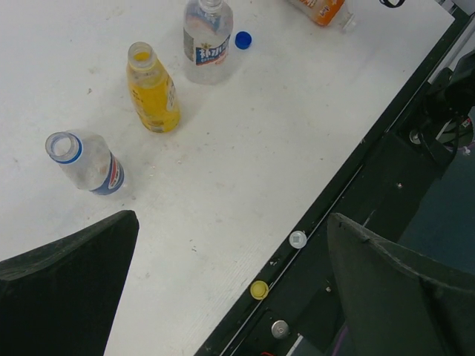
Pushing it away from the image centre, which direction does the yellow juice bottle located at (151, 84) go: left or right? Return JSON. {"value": "left"}
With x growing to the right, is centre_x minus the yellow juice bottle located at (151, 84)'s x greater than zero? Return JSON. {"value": "yes"}
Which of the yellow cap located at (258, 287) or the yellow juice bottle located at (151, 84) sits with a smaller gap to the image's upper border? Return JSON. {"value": "the yellow juice bottle"}
